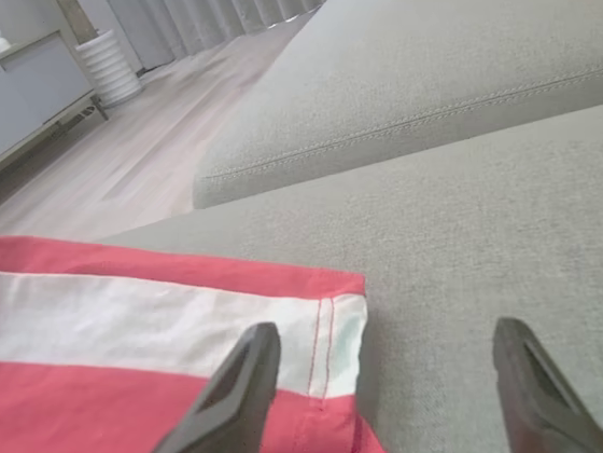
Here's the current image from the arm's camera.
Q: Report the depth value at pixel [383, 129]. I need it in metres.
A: The depth is 0.545m.
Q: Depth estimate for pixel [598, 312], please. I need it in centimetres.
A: Roughly 16.9cm.
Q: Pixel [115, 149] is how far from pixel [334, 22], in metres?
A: That's roughly 1.816m.
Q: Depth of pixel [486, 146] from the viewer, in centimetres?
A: About 33.1cm from the camera.
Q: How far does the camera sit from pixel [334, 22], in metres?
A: Pixel [334, 22] sits about 0.923m away.
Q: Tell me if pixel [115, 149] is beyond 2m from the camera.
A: yep
